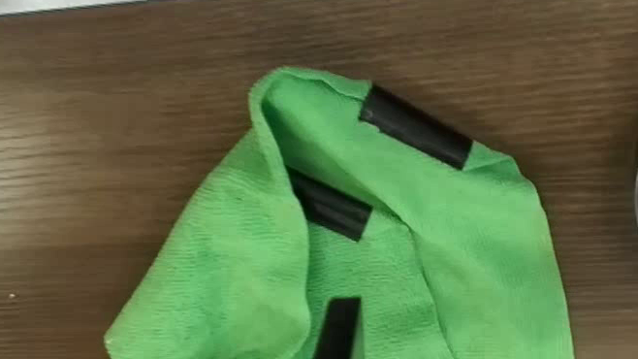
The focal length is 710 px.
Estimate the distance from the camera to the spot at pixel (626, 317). 31.7 centimetres.
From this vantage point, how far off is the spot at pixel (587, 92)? 29.4 centimetres.
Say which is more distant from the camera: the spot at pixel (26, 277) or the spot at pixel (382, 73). The spot at pixel (26, 277).
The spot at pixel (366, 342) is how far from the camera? 33.7 centimetres.
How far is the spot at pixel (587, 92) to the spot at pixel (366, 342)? 15.3 centimetres.
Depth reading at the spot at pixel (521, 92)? 30.0 centimetres.
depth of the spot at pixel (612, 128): 29.5 centimetres.
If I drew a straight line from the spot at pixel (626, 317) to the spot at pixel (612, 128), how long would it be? 9.3 centimetres.
